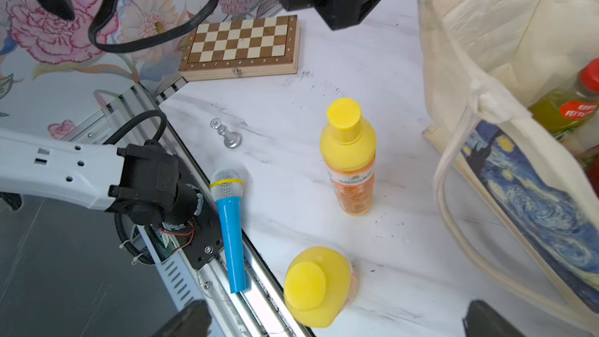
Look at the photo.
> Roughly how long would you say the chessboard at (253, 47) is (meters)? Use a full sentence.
End to end, the chessboard at (253, 47) spans about 0.245 meters.
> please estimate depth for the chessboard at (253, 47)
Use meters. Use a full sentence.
In this image, the depth of the chessboard at (253, 47) is roughly 0.541 meters.
